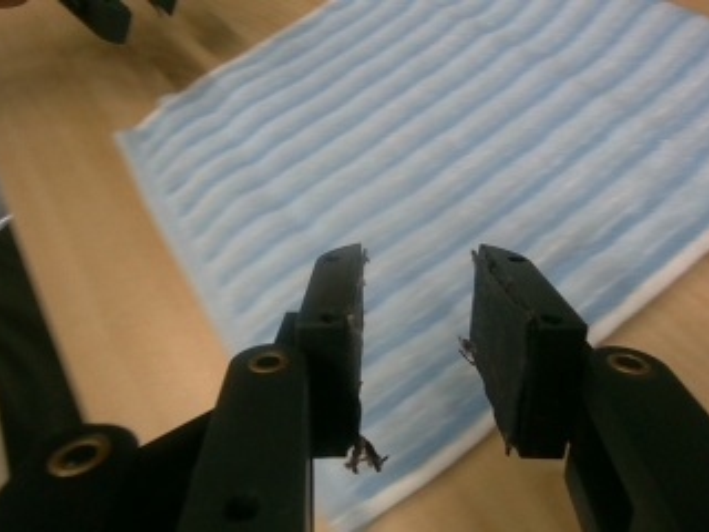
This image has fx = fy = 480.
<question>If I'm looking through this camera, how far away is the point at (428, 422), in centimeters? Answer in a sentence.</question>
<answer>The point at (428, 422) sits 16.9 centimeters from the camera.</answer>
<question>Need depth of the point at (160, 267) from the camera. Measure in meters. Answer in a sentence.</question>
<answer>The camera sees the point at (160, 267) at a depth of 0.238 meters.</answer>
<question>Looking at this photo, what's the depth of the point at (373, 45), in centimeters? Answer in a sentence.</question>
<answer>The point at (373, 45) lies at roughly 28.6 centimeters from the camera.</answer>
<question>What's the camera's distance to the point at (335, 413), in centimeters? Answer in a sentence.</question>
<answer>The point at (335, 413) has a depth from the camera of 7.8 centimeters.</answer>
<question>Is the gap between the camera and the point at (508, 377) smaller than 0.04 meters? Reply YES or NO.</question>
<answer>NO</answer>
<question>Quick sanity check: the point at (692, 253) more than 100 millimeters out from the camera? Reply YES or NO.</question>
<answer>YES</answer>
